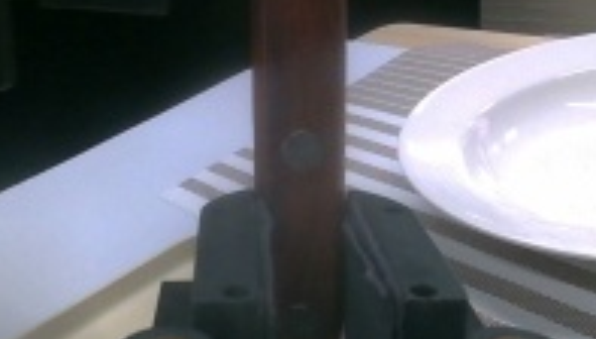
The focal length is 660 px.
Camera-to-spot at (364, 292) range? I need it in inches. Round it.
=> 3 inches
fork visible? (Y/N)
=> N
